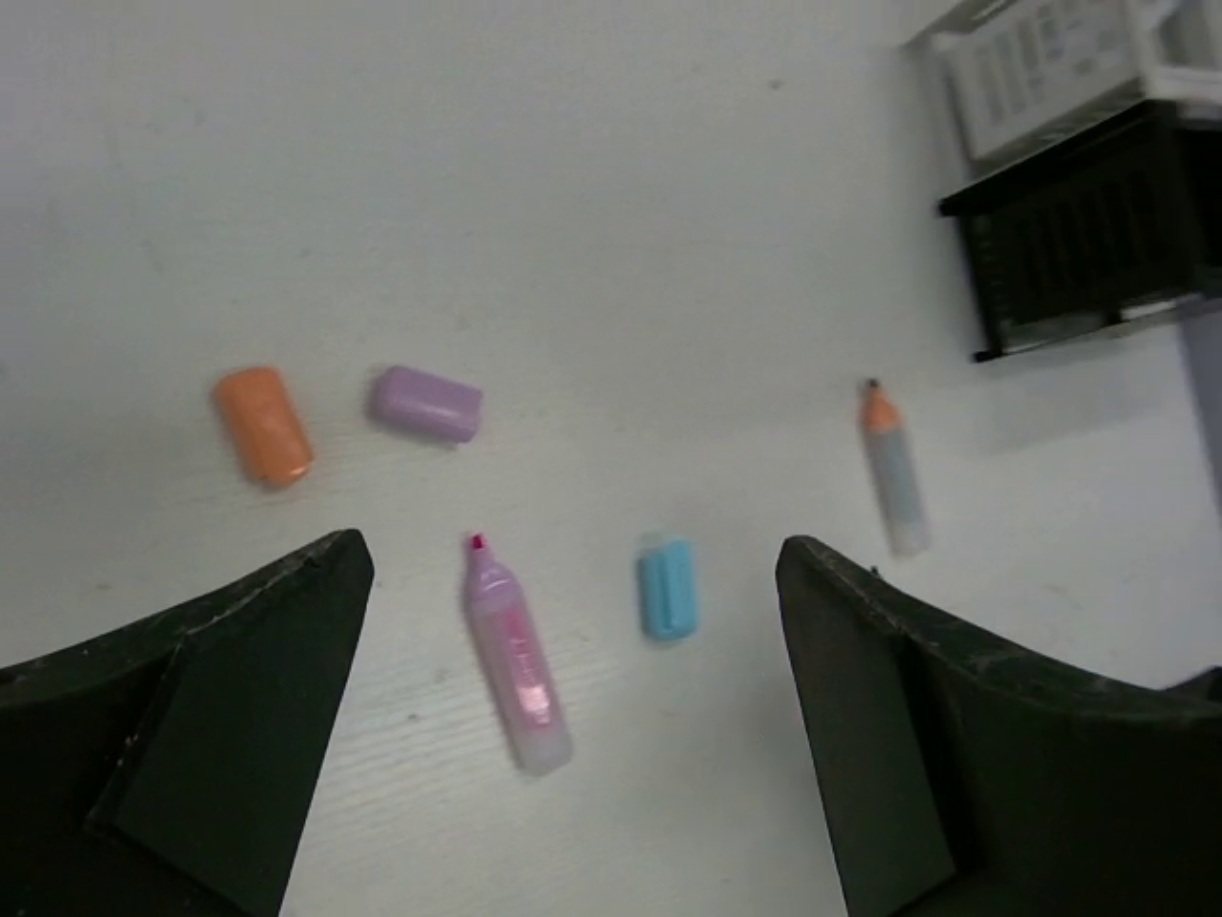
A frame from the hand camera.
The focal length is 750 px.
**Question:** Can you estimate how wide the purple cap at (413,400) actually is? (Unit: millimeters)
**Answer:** 23

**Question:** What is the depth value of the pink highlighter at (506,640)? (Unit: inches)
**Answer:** 12.2

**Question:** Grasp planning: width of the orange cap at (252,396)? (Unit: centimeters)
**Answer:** 2.3

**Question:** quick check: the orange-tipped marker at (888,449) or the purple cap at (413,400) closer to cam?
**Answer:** purple cap

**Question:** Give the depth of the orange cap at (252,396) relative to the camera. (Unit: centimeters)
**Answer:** 27.5

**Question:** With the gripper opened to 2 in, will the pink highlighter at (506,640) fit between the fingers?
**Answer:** yes

